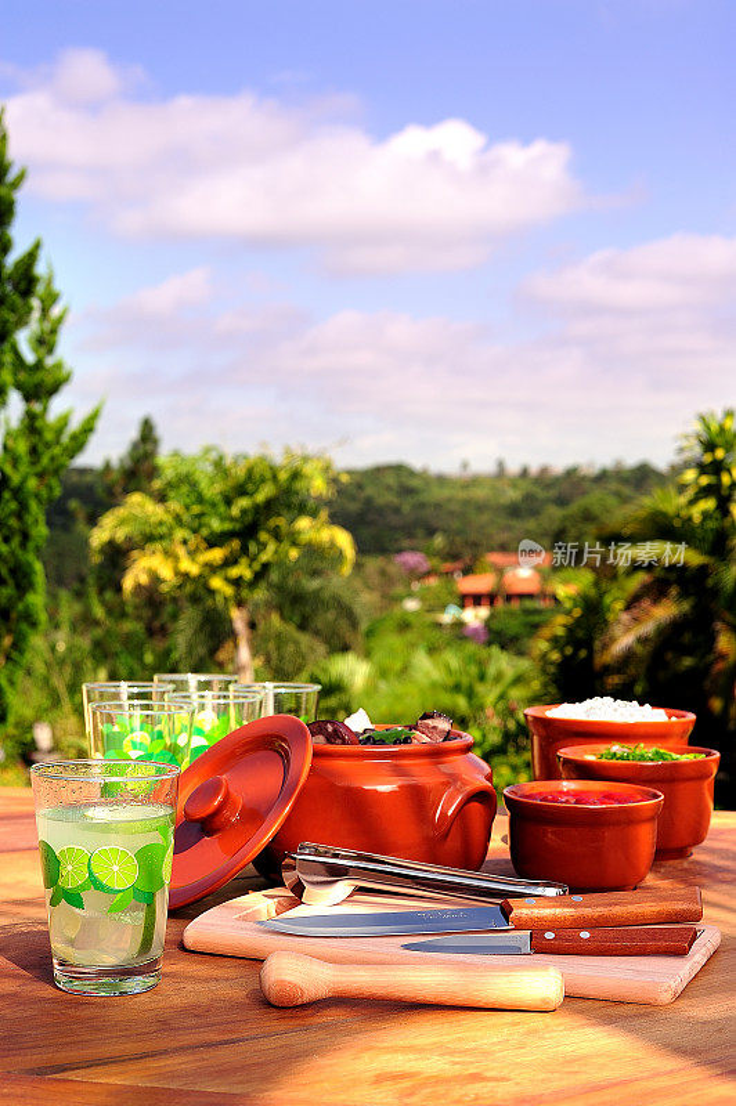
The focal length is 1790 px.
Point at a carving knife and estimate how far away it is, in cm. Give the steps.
Position in the image: (511, 917)
Endpoints: (262, 925), (702, 904)
Apparent size = sqrt((702 - 262)^2 + (925 - 904)^2) = 441 px
Physical size ≈ 28.4 cm
Distance = focal length * physical size / apparent size = 1790 * 28.4 / 441 = 115.3 cm
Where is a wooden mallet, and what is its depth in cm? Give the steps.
Position in the image: (410, 983)
Endpoints: (260, 978), (562, 989)
Apparent size = sqrt((562 - 260)^2 + (989 - 978)^2) = 302 px
Physical size ≈ 17.8 cm
Distance = focal length * physical size / apparent size = 1790 * 17.8 / 302 = 105.5 cm
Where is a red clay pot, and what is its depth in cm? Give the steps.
Position in the image: (394, 802)
Endpoints: (292, 808), (494, 799)
Apparent size = sqrt((494 - 292)^2 + (808 - 799)^2) = 202 px
Physical size ≈ 14.0 cm
Distance = focal length * physical size / apparent size = 1790 * 14.0 / 202 = 124.1 cm
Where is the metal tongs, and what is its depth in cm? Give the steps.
Position in the image: (394, 875)
Endpoints: (281, 870), (566, 892)
Apparent size = sqrt((566 - 281)^2 + (892 - 870)^2) = 286 px
Physical size ≈ 19.2 cm
Distance = focal length * physical size / apparent size = 1790 * 19.2 / 286 = 120.2 cm
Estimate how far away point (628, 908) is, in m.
1.152
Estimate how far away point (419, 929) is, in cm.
114.4
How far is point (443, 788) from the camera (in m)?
1.242
